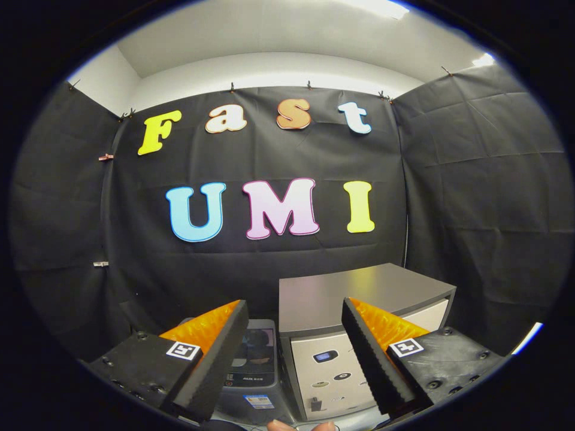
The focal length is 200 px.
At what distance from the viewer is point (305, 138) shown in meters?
0.99

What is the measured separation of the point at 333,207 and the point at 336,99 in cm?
82.0

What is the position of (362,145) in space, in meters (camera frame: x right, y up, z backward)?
(0.423, 0.470, -1.008)

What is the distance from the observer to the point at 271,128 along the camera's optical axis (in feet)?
3.19

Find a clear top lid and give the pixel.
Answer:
(257,359)

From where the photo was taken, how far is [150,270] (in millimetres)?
821

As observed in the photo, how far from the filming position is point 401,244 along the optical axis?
99.0 cm

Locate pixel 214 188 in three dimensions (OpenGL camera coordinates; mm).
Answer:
(-356, 152, -910)

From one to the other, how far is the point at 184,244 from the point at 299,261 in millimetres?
575

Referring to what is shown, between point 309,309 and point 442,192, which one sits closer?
point 309,309

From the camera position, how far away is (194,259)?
860 millimetres

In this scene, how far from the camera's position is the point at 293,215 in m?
0.94

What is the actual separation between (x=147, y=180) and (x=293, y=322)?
1.08 meters

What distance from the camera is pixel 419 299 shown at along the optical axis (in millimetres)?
289

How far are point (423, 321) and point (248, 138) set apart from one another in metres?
1.10

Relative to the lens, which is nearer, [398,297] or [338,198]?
[398,297]

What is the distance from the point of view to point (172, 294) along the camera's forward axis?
0.82 metres
